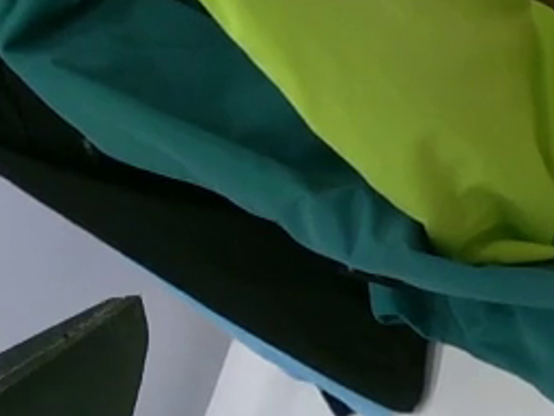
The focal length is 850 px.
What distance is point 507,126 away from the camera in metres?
0.484

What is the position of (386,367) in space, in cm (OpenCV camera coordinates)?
(8.3, 11.8, 62.9)

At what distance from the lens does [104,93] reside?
467mm

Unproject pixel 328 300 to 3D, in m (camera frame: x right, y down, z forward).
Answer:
(0.039, 0.065, 0.619)

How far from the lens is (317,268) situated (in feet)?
2.023

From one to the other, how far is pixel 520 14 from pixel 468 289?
193 mm

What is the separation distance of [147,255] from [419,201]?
0.200m

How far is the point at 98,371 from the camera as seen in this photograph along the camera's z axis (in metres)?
0.134

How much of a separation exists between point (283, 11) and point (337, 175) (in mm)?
117

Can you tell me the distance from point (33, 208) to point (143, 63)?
473mm

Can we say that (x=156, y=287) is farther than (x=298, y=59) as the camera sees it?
Yes

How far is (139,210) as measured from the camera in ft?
1.837

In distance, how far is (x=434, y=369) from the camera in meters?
0.629

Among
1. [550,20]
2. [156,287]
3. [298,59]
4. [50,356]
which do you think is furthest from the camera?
[156,287]

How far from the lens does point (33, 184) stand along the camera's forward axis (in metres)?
0.529

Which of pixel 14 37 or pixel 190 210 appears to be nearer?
pixel 14 37

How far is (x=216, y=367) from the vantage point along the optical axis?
3.100 ft

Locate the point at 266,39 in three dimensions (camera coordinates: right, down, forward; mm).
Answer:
(-5, -84, 406)

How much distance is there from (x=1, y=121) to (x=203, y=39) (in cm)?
13.3

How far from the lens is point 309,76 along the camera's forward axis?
0.419 metres

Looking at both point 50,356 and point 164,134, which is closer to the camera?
point 50,356

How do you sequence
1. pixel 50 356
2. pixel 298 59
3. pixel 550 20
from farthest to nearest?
pixel 550 20 > pixel 298 59 > pixel 50 356

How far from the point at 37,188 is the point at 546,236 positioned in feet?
1.030
